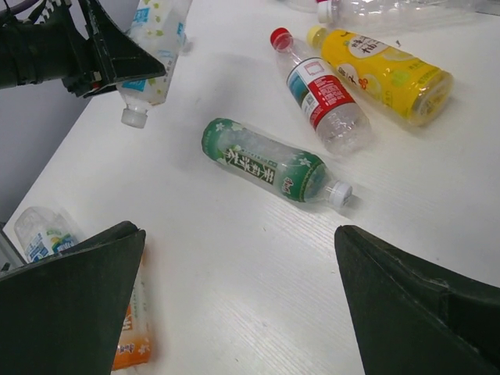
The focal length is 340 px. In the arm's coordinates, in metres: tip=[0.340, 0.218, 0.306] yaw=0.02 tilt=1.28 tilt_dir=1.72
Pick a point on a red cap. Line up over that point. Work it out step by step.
Red cap: pixel (281, 31)
Where the gripper would land: (341, 284)
Gap right in the image ≈ -0.044 m
Gap up in the image ≈ 0.370 m
Image right, in the arm's axes = (cos(yaw), sin(yaw)) = (cos(0.02), sin(0.02)) = (1.000, 0.020)
Image up, in the arm's axes = (-sin(yaw), cos(yaw)) = (-0.020, 1.000)
Move = gap right * image right + gap up * image up = -0.044 * (1.000, 0.020) + 0.370 * (-0.020, 1.000) = (-0.051, 0.369) m
Target = tip + move = (0.340, 0.218) + (-0.051, 0.369) = (0.289, 0.587) m
Distance to move = sqrt((-0.051)^2 + 0.369^2) = 0.373 m
Already lined up (within 0.02 m)? 0.373 >= 0.02, so no
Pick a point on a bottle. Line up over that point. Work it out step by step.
Bottle: pixel (337, 117)
Where the gripper would land: (341, 284)
Gap right in the image ≈ 0.024 m
Gap up in the image ≈ 0.190 m
Image right, in the arm's axes = (cos(yaw), sin(yaw)) = (cos(0.02), sin(0.02)) = (1.000, 0.020)
Image up, in the arm's axes = (-sin(yaw), cos(yaw)) = (-0.020, 1.000)
Move = gap right * image right + gap up * image up = 0.024 * (1.000, 0.020) + 0.190 * (-0.020, 1.000) = (0.020, 0.190) m
Target = tip + move = (0.340, 0.218) + (0.020, 0.190) = (0.360, 0.408) m
Distance to move = sqrt(0.020^2 + 0.190^2) = 0.191 m
Already lined up (within 0.02 m)? 0.191 >= 0.02, so no
